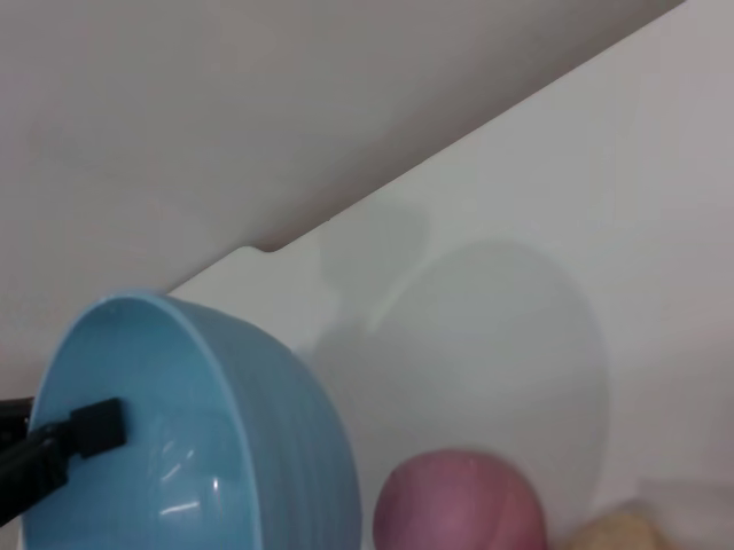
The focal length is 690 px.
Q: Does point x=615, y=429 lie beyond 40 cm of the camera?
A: no
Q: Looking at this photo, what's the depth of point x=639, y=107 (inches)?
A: 11.5 in
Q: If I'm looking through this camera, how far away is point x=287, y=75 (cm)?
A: 37.3 cm
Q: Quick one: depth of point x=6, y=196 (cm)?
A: 46.8 cm
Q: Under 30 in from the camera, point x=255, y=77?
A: yes
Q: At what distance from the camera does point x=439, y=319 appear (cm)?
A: 34.3 cm
